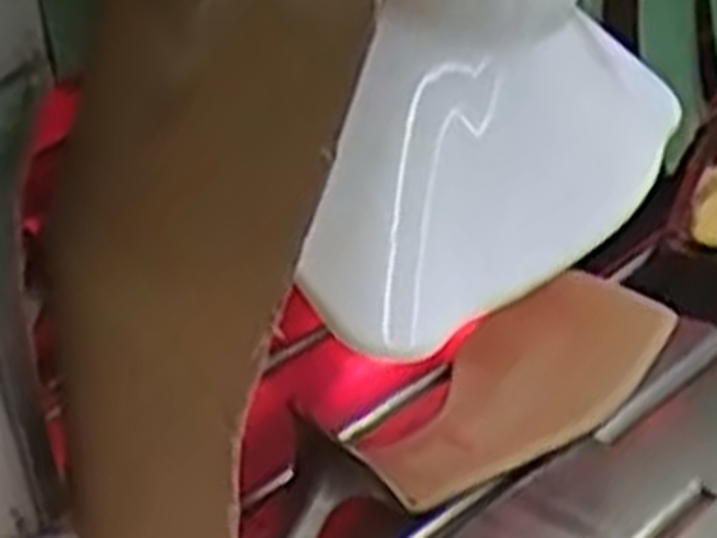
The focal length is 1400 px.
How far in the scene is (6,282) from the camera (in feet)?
1.38

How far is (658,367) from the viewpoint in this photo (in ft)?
2.00

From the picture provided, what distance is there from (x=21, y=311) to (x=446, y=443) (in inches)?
8.02

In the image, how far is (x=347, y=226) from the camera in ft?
1.27

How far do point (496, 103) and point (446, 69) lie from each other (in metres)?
0.03

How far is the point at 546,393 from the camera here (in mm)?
591

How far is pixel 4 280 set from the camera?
1.376 feet

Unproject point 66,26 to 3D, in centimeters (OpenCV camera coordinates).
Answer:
(-8.4, -6.9, 39.9)

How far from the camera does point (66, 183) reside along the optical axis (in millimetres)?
416

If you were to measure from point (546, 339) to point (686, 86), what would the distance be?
5.67 inches

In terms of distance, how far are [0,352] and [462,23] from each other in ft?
0.56

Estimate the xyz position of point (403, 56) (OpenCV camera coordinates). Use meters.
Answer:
(0.013, -0.060, 0.398)

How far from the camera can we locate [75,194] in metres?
0.41

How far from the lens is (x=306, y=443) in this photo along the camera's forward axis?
490mm

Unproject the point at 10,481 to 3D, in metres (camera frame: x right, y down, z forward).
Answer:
(-0.113, 0.069, 0.451)

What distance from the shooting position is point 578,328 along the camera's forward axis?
2.049ft
